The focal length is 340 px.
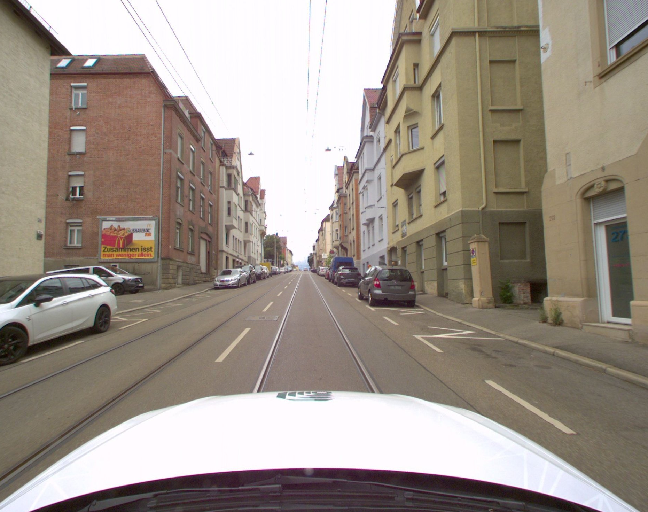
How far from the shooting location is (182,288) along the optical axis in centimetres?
2239

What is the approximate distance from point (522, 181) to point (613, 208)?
6.83 meters

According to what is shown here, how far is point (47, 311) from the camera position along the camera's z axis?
600 centimetres

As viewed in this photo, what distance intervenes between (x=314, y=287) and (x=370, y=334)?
55.1ft

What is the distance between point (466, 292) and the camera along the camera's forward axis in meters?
13.1

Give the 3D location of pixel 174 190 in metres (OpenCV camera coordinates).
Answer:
(-10.38, -4.42, 22.64)

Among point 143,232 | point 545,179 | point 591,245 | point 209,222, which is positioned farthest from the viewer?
point 209,222

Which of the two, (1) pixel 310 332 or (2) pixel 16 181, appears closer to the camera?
(1) pixel 310 332

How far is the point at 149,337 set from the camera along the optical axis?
7.06 m

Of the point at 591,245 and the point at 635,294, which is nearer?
the point at 635,294

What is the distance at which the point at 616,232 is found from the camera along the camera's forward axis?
756cm

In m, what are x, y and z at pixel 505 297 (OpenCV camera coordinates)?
(6.69, 1.53, 13.09)

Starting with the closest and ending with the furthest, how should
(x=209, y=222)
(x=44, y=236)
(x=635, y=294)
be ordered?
(x=635, y=294) → (x=44, y=236) → (x=209, y=222)

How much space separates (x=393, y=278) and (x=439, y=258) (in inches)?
150

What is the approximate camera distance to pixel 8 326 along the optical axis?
5.16m

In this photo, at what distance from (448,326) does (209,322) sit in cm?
633

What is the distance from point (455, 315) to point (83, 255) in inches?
893

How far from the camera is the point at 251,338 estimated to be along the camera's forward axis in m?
6.98

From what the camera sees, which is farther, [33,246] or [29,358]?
[33,246]

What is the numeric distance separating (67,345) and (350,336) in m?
5.73

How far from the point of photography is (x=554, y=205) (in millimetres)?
8641

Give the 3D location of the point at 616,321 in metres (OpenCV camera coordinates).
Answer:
(5.99, 1.34, 7.43)

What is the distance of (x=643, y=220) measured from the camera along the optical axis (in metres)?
6.50
